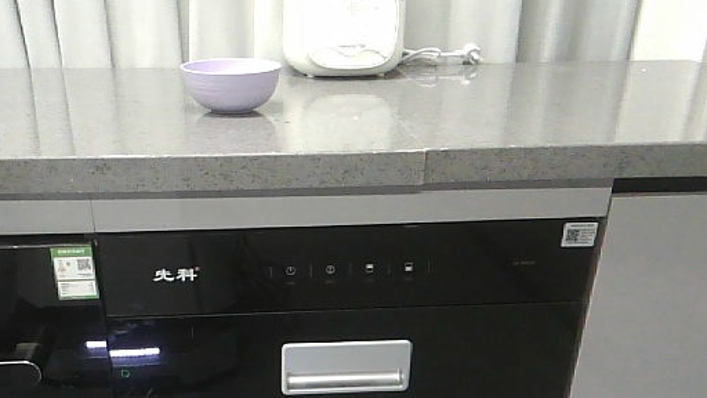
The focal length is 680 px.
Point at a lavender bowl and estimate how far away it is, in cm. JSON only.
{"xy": [223, 83], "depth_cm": 86.1}
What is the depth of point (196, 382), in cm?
86.4
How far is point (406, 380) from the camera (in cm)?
88.6
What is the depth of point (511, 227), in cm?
80.3
